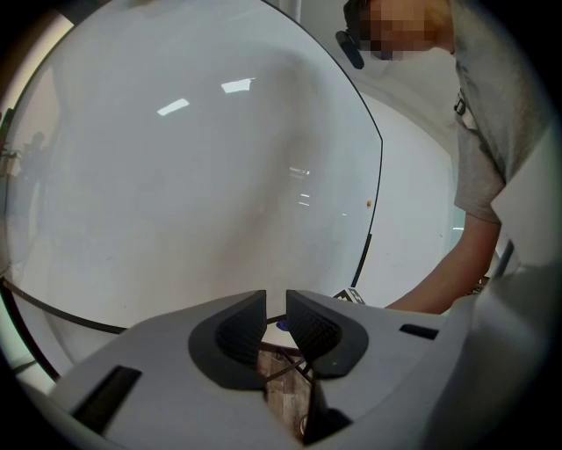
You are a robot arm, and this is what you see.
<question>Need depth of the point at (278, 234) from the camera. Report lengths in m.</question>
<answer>0.267 m.</answer>
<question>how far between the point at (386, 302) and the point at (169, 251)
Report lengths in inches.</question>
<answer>58.6 in.</answer>
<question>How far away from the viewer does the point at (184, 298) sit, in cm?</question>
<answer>17.6 cm.</answer>
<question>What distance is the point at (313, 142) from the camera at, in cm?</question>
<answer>27.9 cm.</answer>
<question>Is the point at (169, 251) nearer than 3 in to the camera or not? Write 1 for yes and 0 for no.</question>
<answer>0</answer>
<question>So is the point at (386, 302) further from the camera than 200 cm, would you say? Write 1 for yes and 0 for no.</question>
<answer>0</answer>
